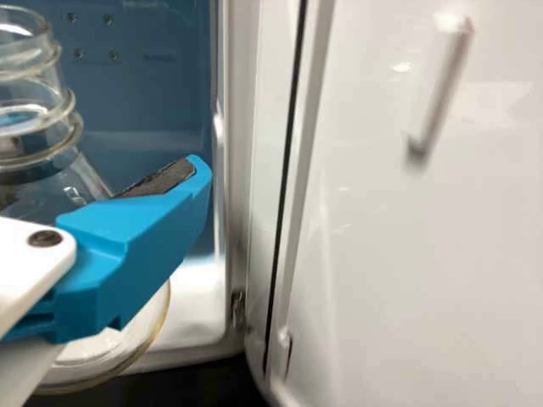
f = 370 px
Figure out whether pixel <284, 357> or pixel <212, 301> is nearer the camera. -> pixel <284, 357>
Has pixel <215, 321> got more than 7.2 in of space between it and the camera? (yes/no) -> Yes.
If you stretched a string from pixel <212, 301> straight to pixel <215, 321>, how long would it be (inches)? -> 0.9
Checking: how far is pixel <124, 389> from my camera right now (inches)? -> 10.7
